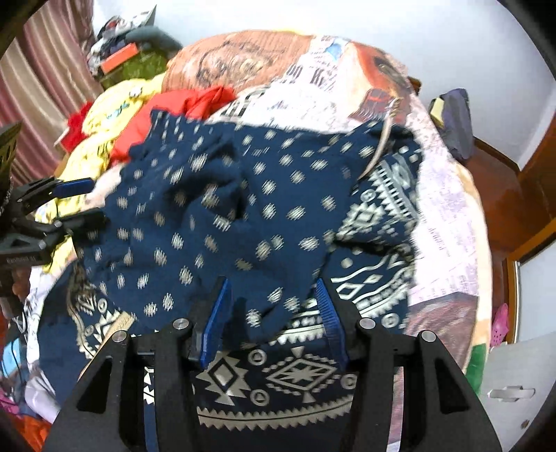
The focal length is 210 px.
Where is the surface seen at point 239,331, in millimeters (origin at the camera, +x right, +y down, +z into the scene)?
(-21, 64, 124)

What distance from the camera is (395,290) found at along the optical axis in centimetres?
14.6

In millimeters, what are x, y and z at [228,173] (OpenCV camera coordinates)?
(-32, -42, 152)

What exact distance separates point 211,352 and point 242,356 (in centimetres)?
6.6

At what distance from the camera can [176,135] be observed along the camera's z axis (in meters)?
0.257

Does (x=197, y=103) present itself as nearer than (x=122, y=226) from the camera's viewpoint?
No

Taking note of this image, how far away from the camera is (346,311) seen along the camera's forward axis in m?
0.083

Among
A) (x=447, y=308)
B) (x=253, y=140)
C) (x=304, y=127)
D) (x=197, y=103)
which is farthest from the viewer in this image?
(x=197, y=103)

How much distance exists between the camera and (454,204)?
0.197m

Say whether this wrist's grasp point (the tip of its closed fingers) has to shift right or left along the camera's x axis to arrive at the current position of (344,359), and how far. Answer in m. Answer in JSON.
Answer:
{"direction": "right", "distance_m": 0.025}

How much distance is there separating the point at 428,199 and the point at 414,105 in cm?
36.4

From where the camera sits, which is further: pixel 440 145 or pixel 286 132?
pixel 440 145

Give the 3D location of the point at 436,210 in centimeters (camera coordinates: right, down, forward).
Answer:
(19.1, -2.3, 19.4)

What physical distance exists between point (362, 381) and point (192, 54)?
73.8 centimetres

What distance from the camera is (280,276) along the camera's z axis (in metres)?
0.146

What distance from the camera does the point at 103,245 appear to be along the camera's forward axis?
0.504ft

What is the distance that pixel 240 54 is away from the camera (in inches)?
18.09

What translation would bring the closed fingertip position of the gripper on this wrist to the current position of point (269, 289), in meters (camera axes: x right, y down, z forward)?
(-0.003, 0.004, 0.012)

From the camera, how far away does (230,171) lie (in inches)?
6.01

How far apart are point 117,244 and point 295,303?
161 millimetres

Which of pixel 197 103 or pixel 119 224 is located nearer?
pixel 119 224

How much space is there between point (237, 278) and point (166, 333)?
0.077 m

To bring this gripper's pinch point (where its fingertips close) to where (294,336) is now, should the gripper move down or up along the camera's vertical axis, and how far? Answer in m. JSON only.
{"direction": "down", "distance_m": 0.037}

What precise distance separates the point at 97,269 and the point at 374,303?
9.32 inches

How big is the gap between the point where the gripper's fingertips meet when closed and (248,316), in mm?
25

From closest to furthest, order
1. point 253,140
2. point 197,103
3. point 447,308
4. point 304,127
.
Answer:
point 447,308, point 253,140, point 304,127, point 197,103

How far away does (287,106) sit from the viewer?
0.291 metres
